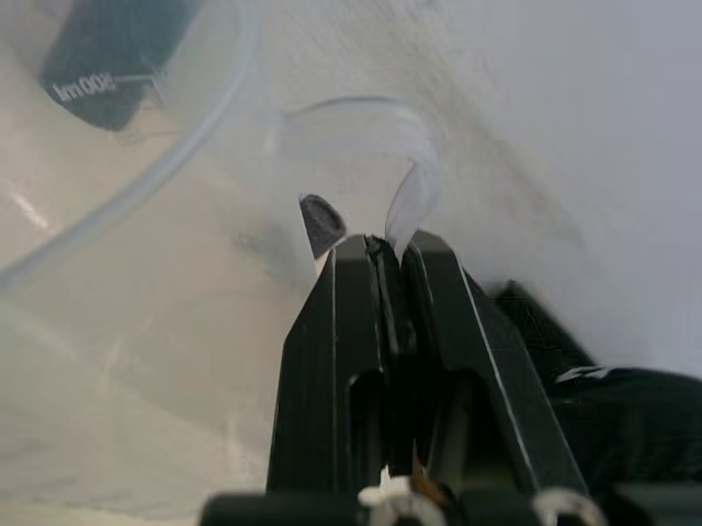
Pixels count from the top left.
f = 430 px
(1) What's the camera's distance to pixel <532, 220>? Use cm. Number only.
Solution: 59.1
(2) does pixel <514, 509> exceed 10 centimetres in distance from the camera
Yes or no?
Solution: No
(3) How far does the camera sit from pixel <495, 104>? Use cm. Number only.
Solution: 47.9
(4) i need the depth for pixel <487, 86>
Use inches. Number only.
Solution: 18.3
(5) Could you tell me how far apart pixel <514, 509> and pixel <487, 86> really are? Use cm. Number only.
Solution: 48.4
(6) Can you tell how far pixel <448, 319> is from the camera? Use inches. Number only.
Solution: 2.5
